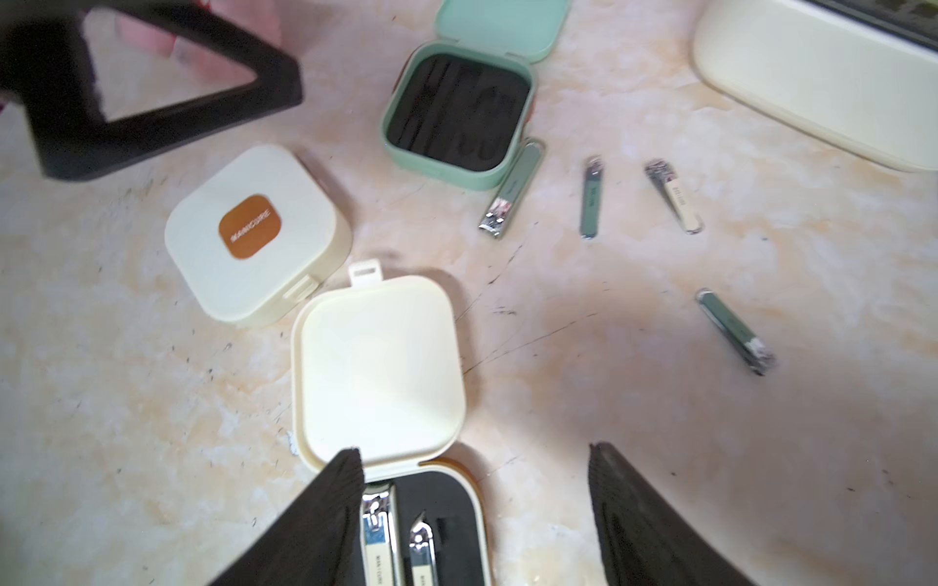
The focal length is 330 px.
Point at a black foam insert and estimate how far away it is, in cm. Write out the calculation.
Pixel: (457, 115)
Edges: (402, 91), (515, 129)
Span in the image = √((515 - 402)² + (129 - 91)²) = 119 px
Physical span ≈ 10.2 cm
Depth = focal length × physical span / span in the image = 330 × 10.2 / 119 = 28.3 cm
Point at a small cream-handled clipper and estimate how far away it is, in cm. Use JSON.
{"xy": [379, 533], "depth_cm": 19.1}
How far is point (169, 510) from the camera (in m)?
0.213
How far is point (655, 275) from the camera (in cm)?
23.4
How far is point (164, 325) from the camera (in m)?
0.248
